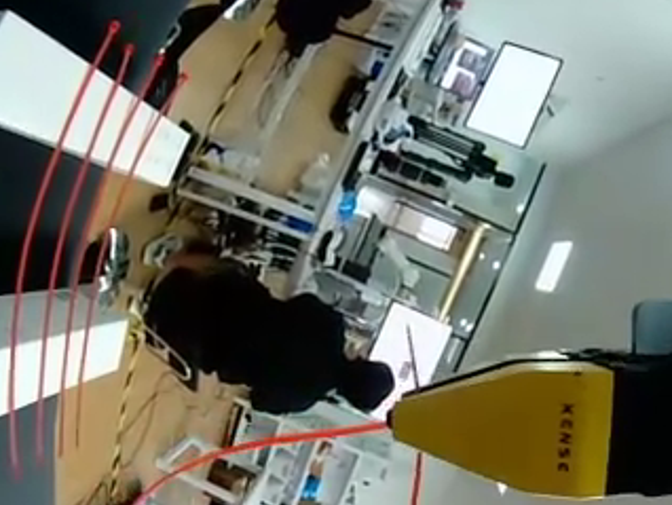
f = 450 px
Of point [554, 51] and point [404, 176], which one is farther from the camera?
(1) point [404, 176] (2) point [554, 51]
(1)
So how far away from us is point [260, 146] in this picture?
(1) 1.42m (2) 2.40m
(2)
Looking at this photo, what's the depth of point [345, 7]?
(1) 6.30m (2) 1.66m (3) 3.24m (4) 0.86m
(2)
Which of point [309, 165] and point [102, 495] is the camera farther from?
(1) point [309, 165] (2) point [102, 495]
(1)
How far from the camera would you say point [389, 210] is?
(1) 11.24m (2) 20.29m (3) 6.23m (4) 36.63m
(3)
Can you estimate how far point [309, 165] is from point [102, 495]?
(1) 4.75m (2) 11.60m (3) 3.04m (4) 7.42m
(3)
